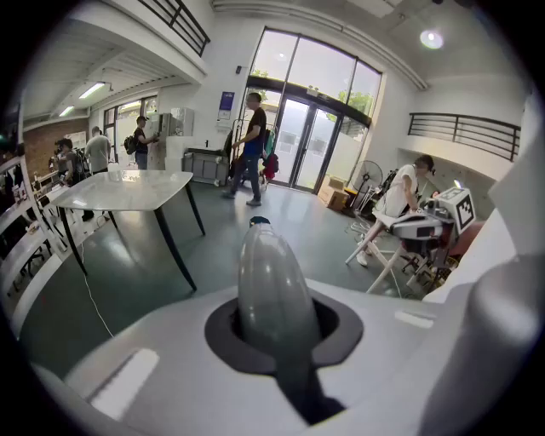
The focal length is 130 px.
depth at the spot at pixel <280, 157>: 3.23 metres.
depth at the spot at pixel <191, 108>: 2.19 metres.
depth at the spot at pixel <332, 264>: 1.38 metres.
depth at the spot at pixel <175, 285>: 0.79 metres.
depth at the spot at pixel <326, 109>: 2.55 metres.
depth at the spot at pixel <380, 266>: 1.49 metres.
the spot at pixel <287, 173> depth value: 3.44 metres.
